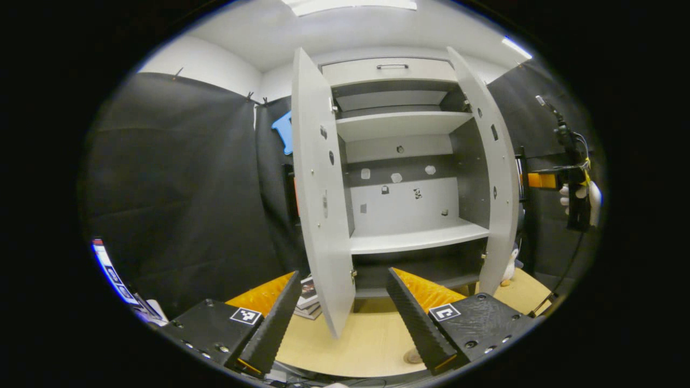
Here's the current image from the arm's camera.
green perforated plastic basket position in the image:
not in frame
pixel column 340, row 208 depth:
41.1 cm
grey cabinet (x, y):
column 409, row 161
